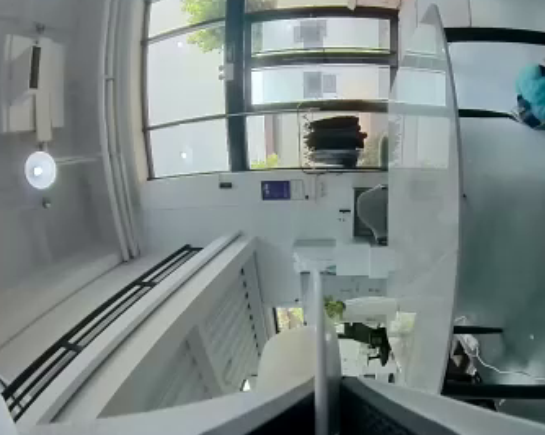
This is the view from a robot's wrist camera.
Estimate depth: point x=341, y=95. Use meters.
3.63
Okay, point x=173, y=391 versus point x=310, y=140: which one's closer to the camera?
point x=173, y=391
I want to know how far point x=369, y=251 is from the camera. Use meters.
3.26
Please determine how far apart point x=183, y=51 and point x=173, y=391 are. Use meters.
5.01
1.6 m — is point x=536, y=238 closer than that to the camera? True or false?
True.
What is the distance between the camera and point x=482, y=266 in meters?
1.18
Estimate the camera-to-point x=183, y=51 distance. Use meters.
4.07
